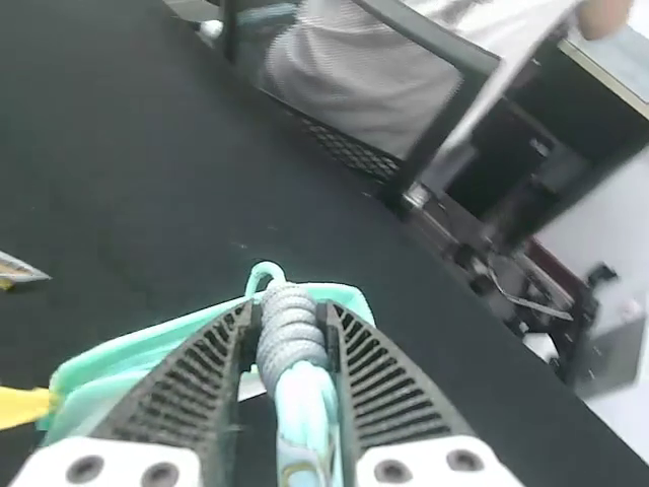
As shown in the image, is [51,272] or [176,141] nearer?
[51,272]

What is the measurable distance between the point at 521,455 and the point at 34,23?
0.705 metres

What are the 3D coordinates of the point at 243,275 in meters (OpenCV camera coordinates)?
(-0.071, 0.037, 0.439)

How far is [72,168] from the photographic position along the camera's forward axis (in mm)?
439

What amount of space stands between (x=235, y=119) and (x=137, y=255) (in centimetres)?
23.1

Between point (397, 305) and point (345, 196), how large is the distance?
14.9cm

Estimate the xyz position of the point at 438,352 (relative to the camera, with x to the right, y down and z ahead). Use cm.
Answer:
(12.4, 12.0, 47.7)

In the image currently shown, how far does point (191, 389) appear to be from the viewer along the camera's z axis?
3.56 inches

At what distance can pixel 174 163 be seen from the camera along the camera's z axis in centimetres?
48.9

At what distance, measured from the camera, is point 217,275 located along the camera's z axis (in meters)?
0.427

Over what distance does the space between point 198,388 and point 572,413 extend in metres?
0.526

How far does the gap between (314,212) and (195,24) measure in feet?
1.287

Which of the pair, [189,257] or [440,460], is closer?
[440,460]

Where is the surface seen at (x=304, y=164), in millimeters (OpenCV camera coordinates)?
(-17, -88, 564)

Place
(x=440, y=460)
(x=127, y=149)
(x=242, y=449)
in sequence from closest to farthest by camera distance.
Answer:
(x=440, y=460), (x=242, y=449), (x=127, y=149)

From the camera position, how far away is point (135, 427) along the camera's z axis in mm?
80

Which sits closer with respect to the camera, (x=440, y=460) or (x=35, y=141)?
(x=440, y=460)

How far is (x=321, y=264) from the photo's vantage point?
19.07 inches

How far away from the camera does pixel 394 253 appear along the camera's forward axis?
1.755ft

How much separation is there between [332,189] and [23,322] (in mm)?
339

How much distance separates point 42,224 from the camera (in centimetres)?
39.2

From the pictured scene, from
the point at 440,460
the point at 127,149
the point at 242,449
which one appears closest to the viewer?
the point at 440,460

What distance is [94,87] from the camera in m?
0.513
